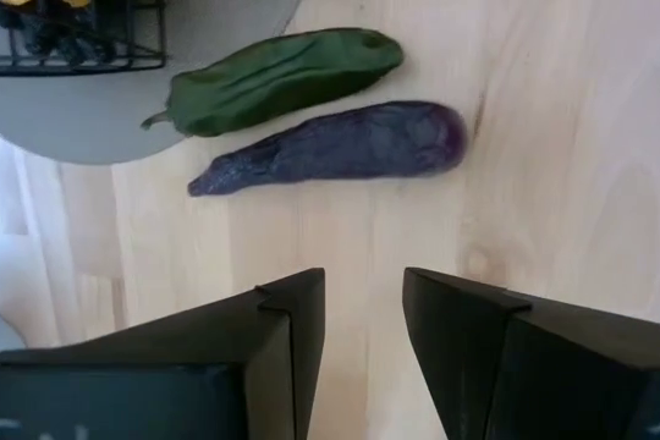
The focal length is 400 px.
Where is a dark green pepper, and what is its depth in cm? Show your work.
Pixel: (281, 75)
Edges: (164, 112), (393, 40)
Size in the image = sqrt((393 - 164)^2 + (112 - 40)^2) = 240 px
Real size ≈ 12.1 cm
Distance = focal length * real size / size in the image = 400 * 12.1 / 240 = 20.2 cm
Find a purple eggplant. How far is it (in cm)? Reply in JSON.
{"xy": [336, 146], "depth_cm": 17.8}
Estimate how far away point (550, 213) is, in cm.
19.6
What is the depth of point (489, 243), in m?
0.206
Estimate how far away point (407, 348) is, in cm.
22.8
